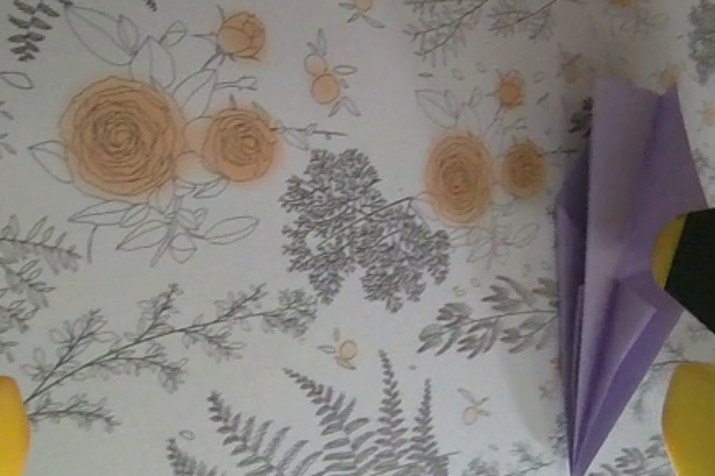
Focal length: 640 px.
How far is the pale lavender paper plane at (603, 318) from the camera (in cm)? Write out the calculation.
True size ≈ 20.1 cm
Opposite edges: (570, 468), (655, 94)
Apparent size = √((655 − 570)² + (468 − 94)²) = 384 px
Distance from the camera = focal length × true size / apparent size = 640 × 20.1 / 384 = 33.5 cm
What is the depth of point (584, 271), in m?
0.315
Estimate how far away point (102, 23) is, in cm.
20.8
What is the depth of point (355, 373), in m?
0.251
